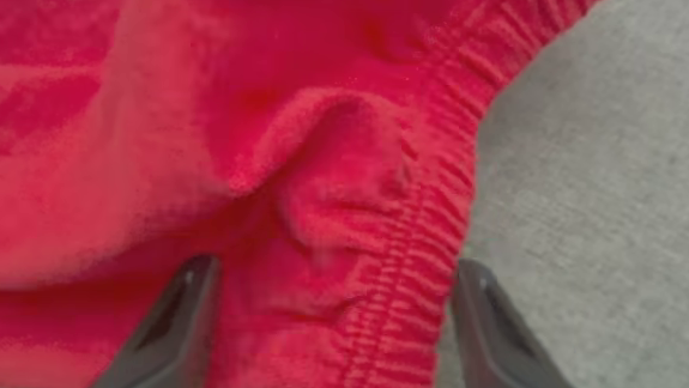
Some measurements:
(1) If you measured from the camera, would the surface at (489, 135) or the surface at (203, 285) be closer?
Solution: The surface at (203, 285).
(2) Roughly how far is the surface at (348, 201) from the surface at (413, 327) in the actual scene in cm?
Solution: 2.5 centimetres.
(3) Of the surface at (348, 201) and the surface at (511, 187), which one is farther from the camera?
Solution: The surface at (511, 187).
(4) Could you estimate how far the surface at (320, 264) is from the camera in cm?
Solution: 10.3 centimetres.
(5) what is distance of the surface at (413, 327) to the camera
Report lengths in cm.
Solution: 10.0 centimetres.
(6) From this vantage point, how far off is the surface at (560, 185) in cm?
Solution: 13.6 centimetres.
